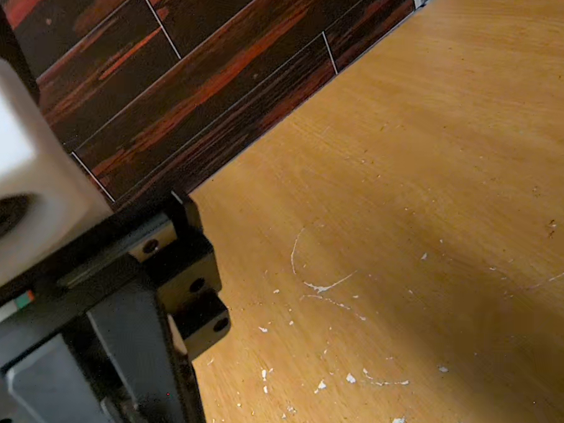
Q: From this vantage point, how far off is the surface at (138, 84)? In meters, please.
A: 0.650
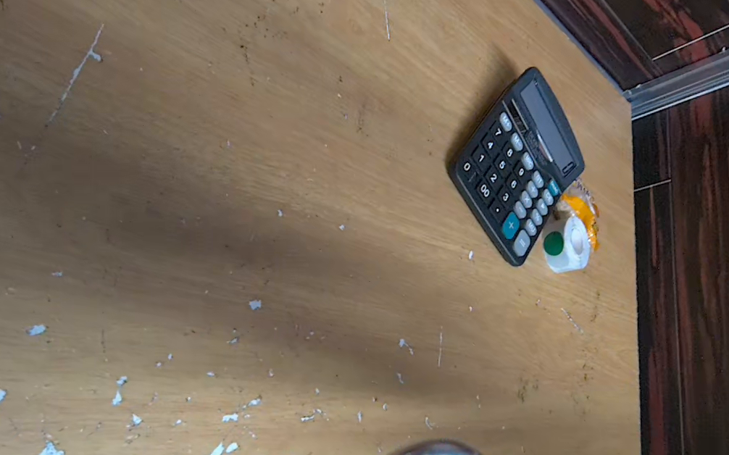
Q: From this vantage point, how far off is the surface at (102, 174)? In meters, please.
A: 0.265
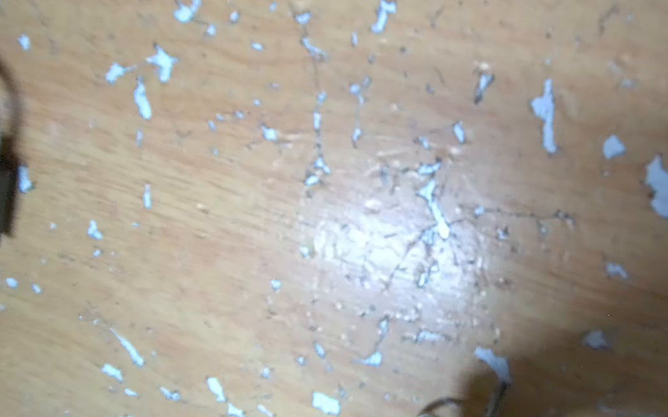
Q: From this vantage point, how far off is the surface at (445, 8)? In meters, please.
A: 0.078
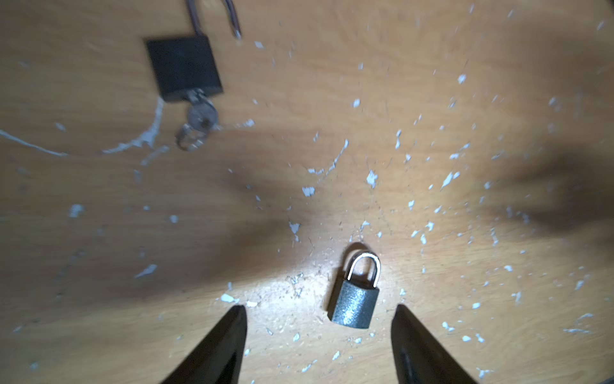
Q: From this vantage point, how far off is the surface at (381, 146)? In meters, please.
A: 0.165
